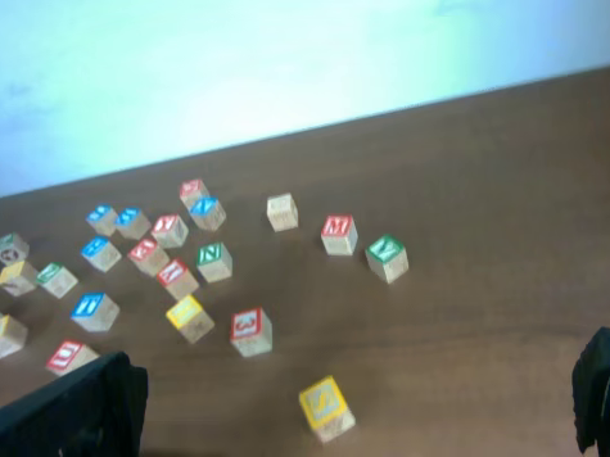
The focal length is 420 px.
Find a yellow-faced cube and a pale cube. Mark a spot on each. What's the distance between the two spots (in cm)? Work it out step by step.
Yellow-faced cube: pixel (3, 335), depth ≈ 46.9 cm
Pale cube: pixel (94, 313), depth ≈ 45.9 cm
Offset in the image plane ≈ 11.4 cm
Depth offset = 46.9 - 45.9 = 1.0 cm
Distance = √(offset in the image plane² + depth offset²) = √(11.4² + 1.0²) = 11.4 cm
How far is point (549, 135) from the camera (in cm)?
53.0
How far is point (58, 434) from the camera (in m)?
0.067
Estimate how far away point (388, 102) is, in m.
0.660
